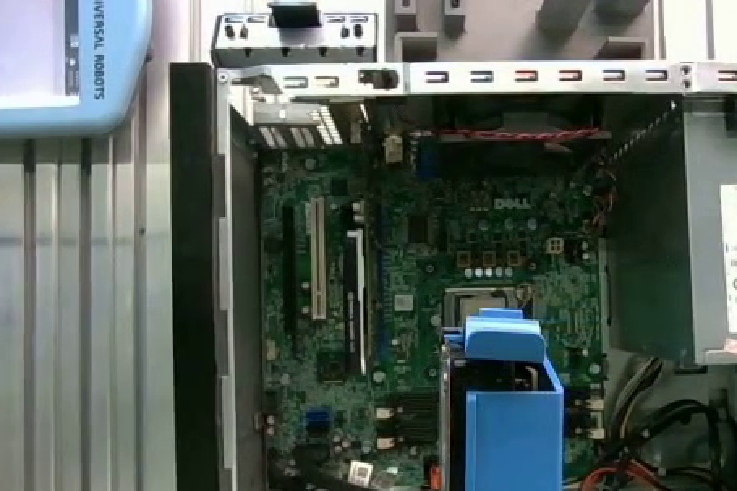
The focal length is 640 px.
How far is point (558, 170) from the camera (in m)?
0.41
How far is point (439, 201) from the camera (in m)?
0.47
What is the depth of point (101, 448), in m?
0.46
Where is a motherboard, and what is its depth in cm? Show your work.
Position in the image: (389, 240)
Opposite edges: (264, 315), (601, 306)
Apparent span = sqrt((601 - 264)^2 + (315 - 306)^2) = 337 px
Real span: about 24.3 cm
Depth = focal length * real span / apparent span = 640 * 24.3 / 337 = 46.1 cm
